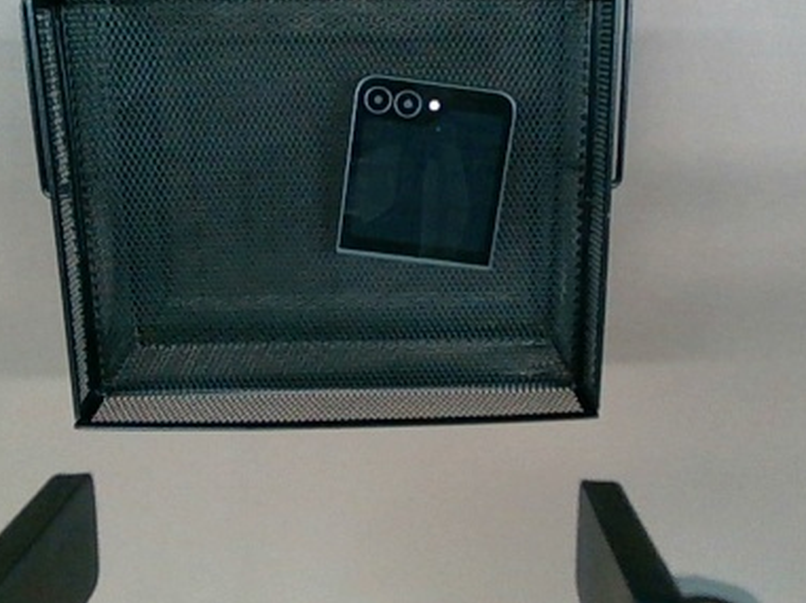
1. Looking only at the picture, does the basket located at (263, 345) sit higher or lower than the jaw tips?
higher
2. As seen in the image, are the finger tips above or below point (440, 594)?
above
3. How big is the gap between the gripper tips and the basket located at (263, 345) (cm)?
31.7
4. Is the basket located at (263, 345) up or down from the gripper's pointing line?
down
